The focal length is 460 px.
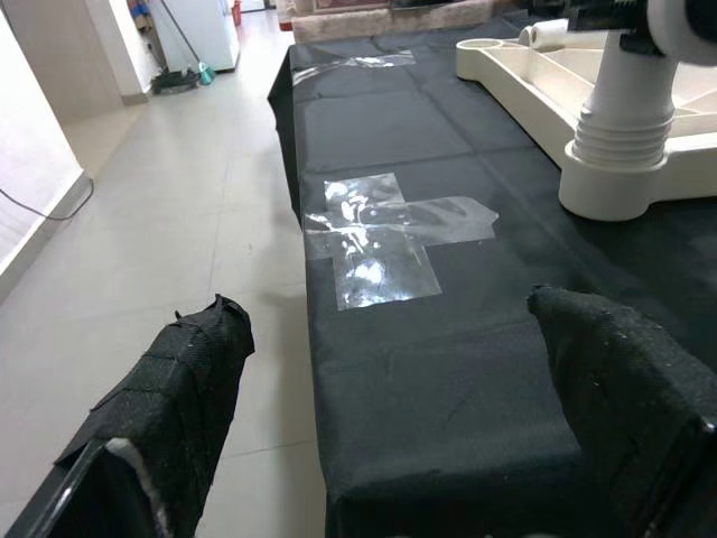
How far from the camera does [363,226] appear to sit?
30.0cm

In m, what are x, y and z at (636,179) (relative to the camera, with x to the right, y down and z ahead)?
(0.152, -0.051, 0.253)

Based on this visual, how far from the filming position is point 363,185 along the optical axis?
13.66 inches

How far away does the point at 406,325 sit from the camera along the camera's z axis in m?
0.224

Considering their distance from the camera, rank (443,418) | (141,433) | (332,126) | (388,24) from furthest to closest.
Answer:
(388,24) > (332,126) > (443,418) > (141,433)

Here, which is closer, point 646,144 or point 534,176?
point 646,144

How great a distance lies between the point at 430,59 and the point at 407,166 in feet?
1.096

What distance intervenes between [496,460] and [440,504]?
0.085 ft

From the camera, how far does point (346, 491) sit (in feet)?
0.540

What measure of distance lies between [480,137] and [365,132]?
106 mm

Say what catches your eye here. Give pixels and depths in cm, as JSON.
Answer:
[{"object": "ribbed corner socket", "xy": [616, 151], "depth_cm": 24.9}]

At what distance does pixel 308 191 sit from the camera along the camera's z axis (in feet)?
1.149

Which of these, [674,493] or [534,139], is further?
[534,139]

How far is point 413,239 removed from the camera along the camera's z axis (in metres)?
0.284

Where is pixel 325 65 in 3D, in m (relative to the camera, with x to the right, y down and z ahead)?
(-0.054, -0.294, 0.650)

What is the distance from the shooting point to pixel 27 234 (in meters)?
1.531

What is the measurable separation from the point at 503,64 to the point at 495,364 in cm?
38.3

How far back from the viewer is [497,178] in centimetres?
33.8
